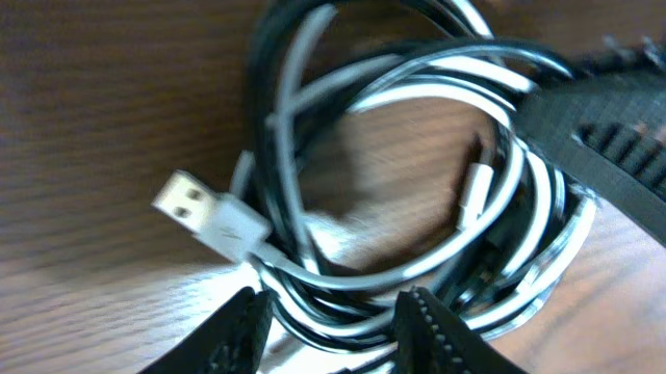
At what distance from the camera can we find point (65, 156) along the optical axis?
0.085 m

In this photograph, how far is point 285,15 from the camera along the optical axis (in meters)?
0.089

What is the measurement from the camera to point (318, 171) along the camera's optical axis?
0.358 feet

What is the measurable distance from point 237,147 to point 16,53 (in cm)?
5.3

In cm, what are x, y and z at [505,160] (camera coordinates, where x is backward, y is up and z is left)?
(-12.8, 1.0, -6.5)

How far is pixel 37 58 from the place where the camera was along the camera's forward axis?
7.8 centimetres

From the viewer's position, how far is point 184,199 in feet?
0.286

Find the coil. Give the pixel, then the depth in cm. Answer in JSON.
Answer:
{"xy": [416, 178], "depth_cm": 12.2}

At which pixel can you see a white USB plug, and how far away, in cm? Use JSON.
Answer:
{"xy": [208, 219], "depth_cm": 8.5}

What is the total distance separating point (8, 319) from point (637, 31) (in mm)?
238

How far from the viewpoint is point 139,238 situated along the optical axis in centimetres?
9.7

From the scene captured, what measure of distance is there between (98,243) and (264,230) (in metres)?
0.049

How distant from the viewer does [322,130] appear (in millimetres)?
94

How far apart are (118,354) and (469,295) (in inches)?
4.96

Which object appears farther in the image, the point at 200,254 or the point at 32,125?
the point at 200,254

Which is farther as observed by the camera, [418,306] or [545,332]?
[545,332]

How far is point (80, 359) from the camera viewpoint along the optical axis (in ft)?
0.333

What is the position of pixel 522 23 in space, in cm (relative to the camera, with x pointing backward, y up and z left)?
(-11.7, 5.8, -6.6)

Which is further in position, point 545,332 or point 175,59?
point 545,332
